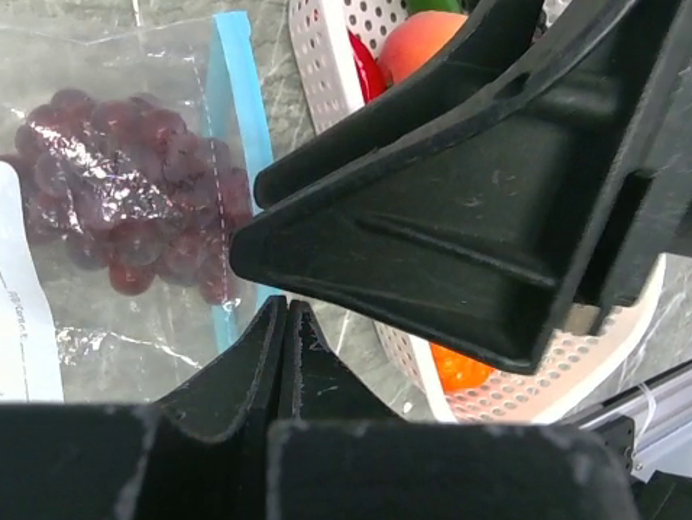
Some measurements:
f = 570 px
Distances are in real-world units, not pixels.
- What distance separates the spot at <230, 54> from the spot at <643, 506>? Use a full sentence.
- The segment joining the spot at <230, 54> and the spot at <643, 506> has a length of 48.2 cm.
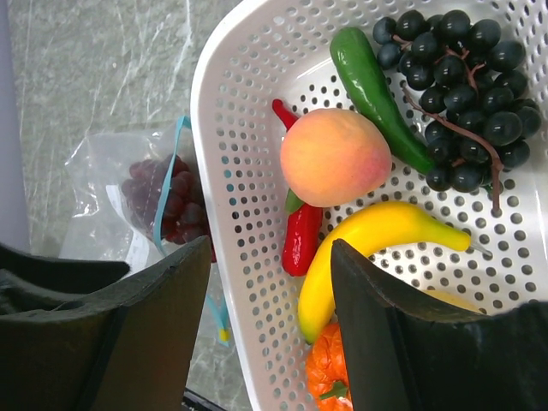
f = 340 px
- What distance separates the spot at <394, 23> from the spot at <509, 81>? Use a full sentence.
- The segment joining the spot at <394, 23> and the spot at <509, 81> has a length of 8.8 cm.
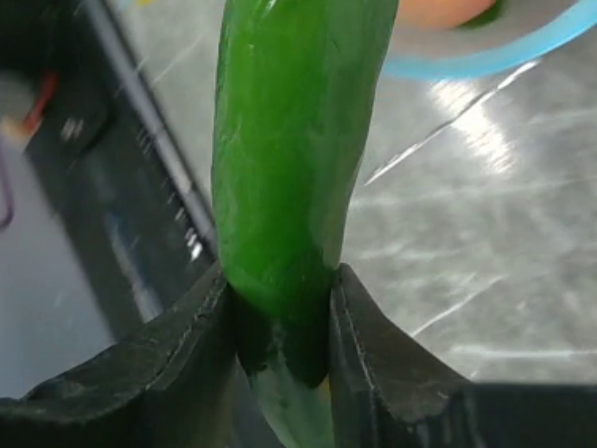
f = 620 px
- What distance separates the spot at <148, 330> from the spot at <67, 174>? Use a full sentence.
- The segment joining the spot at <148, 330> and the spot at <67, 174> has a length of 42.0 cm.
